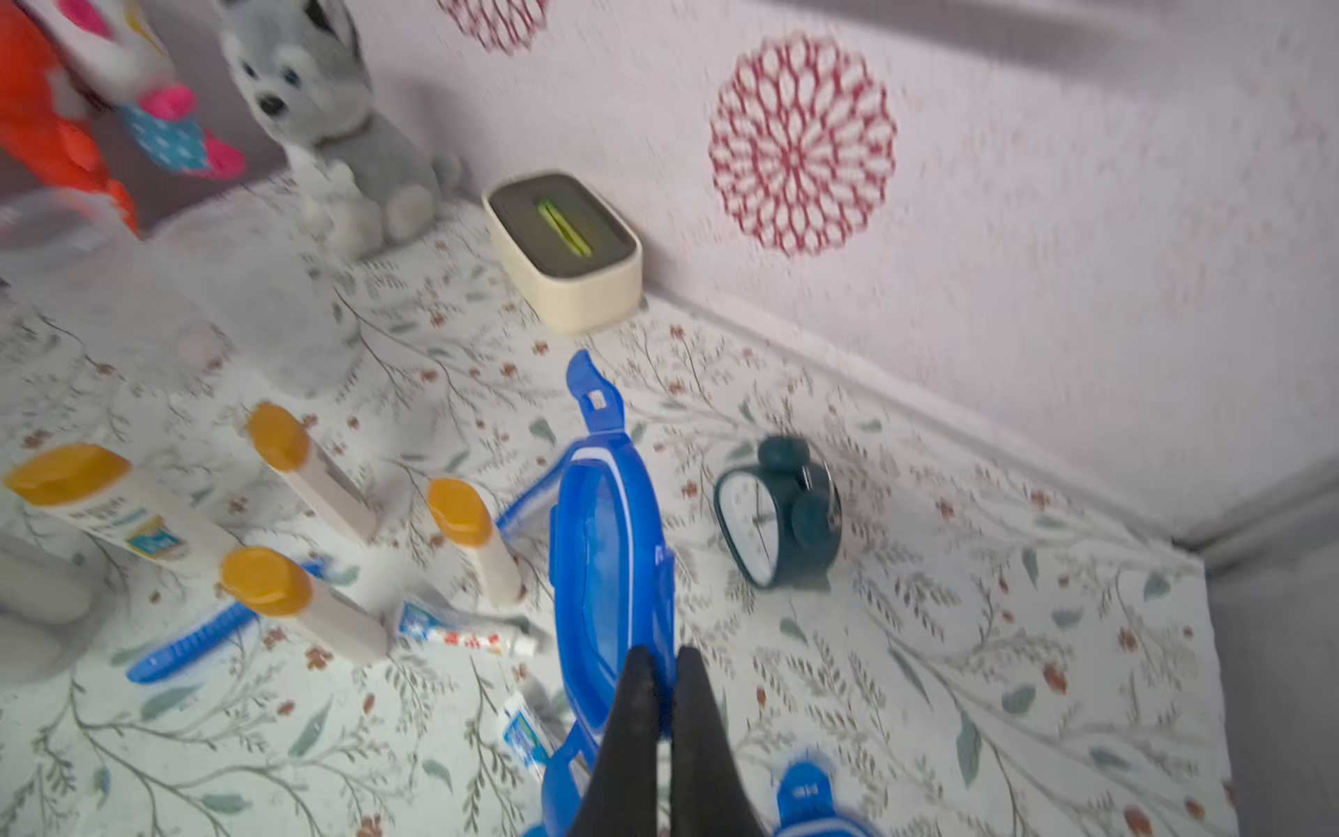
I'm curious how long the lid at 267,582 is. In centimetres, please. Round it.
Approx. 4 centimetres.
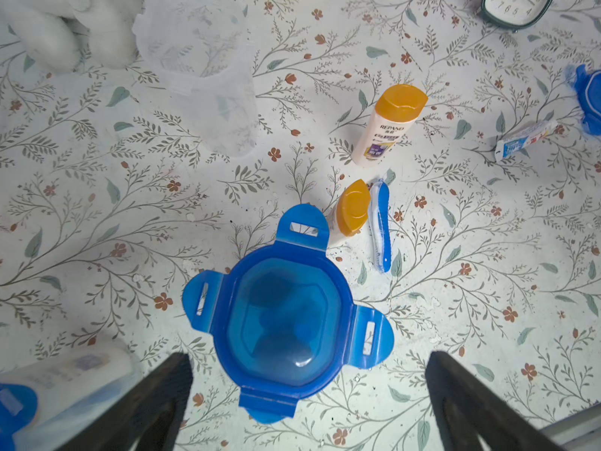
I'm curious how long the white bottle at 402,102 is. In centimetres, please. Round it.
Approx. 11 centimetres.
